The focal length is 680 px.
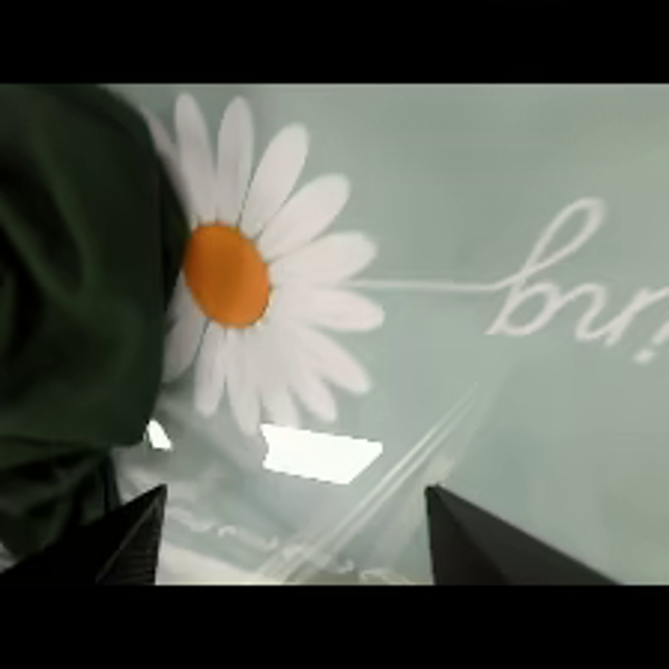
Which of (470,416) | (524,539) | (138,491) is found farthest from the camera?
(138,491)

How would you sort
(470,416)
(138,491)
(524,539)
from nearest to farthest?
(524,539) < (470,416) < (138,491)

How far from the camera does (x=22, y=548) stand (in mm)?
331

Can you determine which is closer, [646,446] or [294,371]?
[646,446]

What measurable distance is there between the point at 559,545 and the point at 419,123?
0.131 metres

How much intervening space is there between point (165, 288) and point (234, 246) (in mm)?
32

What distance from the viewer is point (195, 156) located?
225 millimetres

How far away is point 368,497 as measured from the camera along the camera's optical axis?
0.805ft

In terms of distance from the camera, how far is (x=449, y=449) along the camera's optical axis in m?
0.217

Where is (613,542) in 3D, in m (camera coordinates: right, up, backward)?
(0.093, -0.049, -0.197)

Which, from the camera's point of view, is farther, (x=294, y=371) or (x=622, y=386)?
(x=294, y=371)

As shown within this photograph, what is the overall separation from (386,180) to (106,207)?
0.088 metres

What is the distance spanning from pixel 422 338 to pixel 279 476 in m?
0.090

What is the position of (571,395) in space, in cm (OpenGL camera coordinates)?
(7.7, -0.6, -18.8)

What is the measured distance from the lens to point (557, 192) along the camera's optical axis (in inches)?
6.69

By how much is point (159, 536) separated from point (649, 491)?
134 mm

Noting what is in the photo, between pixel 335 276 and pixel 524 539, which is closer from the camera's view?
pixel 524 539

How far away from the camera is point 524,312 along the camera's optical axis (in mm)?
186

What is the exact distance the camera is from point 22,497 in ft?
1.015

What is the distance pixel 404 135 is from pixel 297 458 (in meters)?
0.123

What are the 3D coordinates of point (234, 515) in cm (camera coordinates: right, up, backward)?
(-2.4, -6.1, -29.0)

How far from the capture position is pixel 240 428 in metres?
0.264

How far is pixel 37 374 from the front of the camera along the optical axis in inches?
9.70
